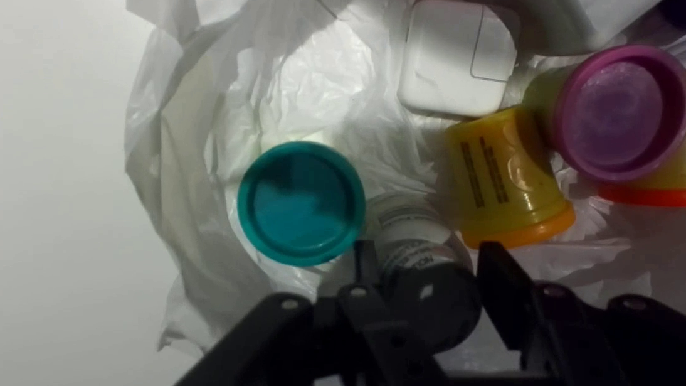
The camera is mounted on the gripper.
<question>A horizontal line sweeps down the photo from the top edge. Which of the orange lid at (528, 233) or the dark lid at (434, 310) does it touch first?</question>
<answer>the orange lid</answer>
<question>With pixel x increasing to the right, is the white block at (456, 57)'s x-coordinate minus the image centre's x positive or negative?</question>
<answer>positive</answer>
